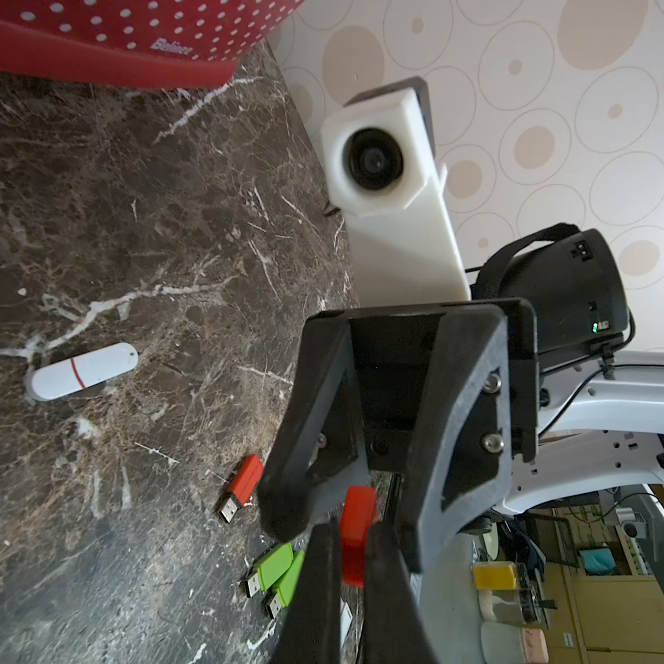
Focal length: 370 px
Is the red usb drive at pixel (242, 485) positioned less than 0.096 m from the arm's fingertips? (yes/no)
No.

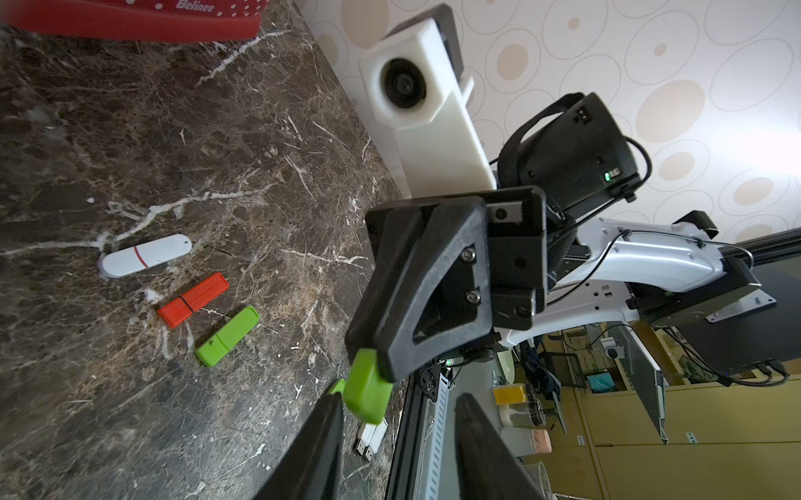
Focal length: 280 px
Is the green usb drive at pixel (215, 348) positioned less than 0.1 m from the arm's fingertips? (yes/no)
No.

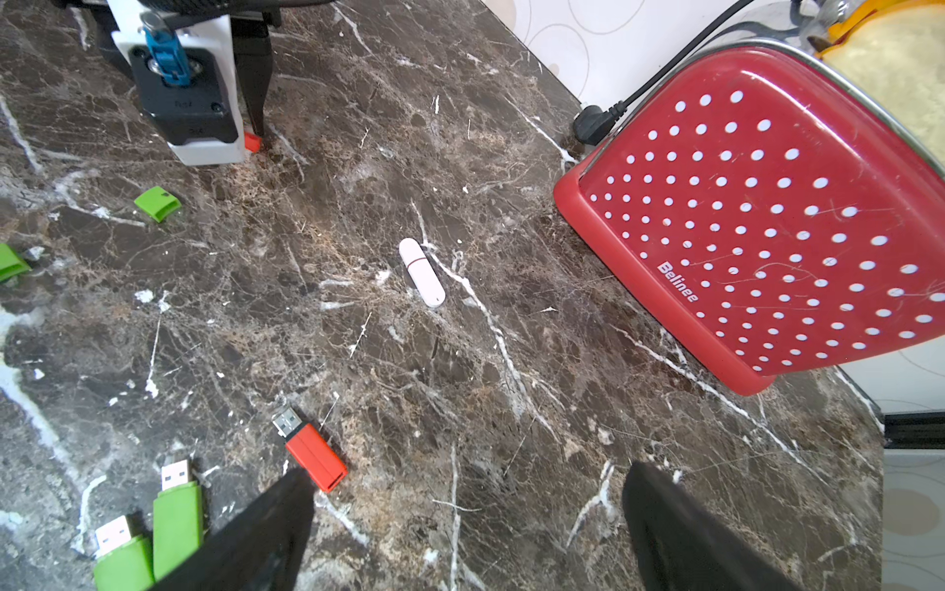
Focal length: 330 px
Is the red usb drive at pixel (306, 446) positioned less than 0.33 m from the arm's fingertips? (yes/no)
Yes.

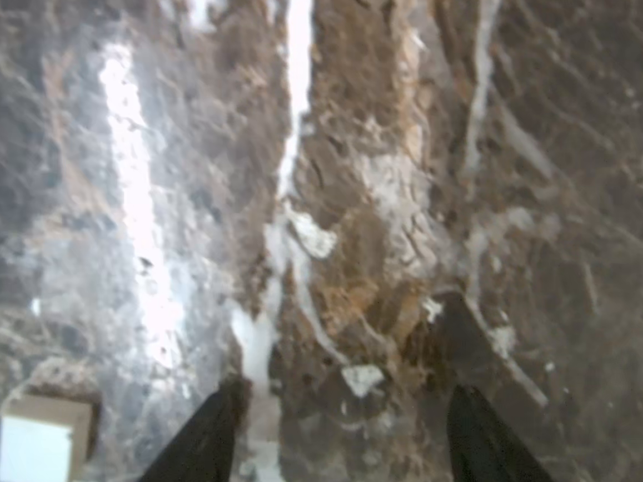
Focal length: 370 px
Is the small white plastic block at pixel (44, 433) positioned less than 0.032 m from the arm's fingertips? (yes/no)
No.

